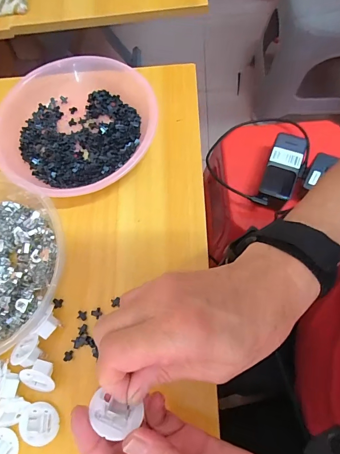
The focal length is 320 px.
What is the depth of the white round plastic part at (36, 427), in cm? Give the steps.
Edge pixels: (38, 401), (38, 447)
True size ≈ 3.9 cm
Size in the image = 447 − 401 = 46 px
Distance from the camera = focal length × true size ÷ size in the image = 320 × 3.9 ÷ 46 = 27.1 cm
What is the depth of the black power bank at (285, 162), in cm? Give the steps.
Edge pixels: (294, 135), (274, 198)
True size ≈ 11.7 cm
Size in the image = √((294 − 274)² + (198 − 135)²) = 66 px
Distance from the camera = focal length × true size ÷ size in the image = 320 × 11.7 ÷ 66 = 56.7 cm
